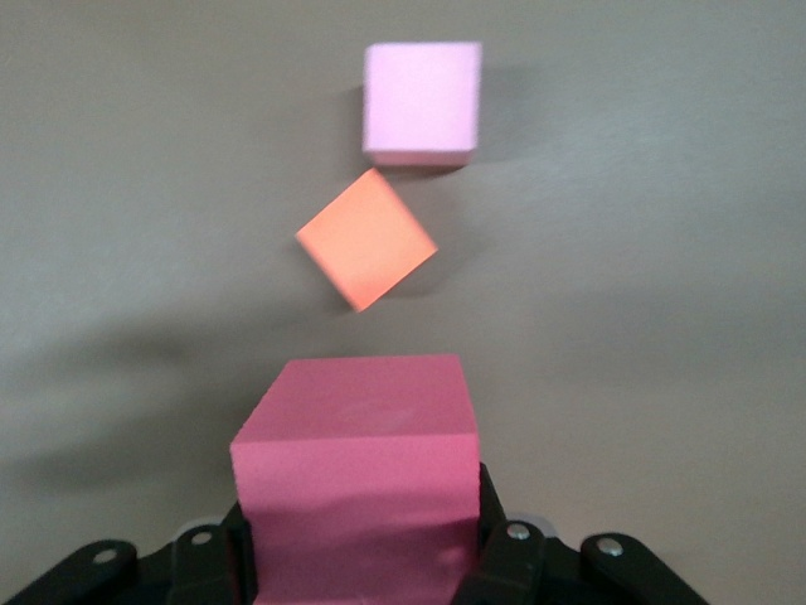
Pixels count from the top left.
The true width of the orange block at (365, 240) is 2.5 in.
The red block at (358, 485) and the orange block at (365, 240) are 7.6 in apart.
